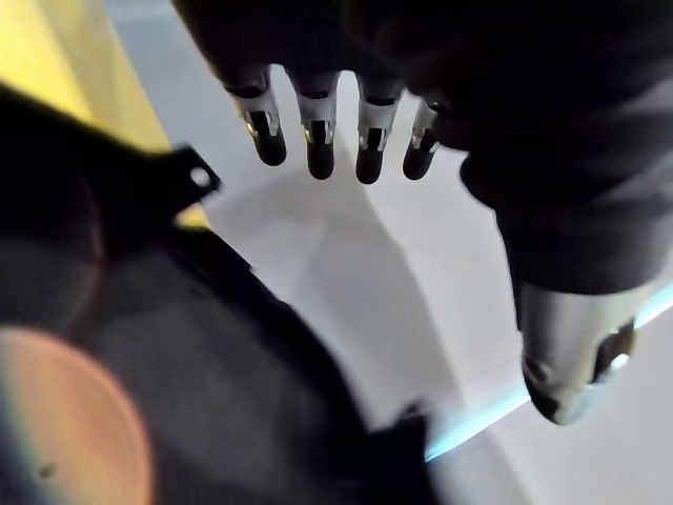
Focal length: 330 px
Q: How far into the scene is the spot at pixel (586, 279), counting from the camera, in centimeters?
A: The spot at pixel (586, 279) sits about 6.3 cm away.
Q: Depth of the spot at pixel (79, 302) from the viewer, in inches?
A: Close to 5.3 in.
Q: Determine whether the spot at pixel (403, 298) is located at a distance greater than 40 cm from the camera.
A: yes
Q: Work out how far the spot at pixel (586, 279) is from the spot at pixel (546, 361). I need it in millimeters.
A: I'd say 30 mm.
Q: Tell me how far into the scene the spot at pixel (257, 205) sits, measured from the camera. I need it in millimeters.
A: 627 mm from the camera.
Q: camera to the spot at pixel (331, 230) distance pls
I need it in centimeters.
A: Approximately 62.0 cm.
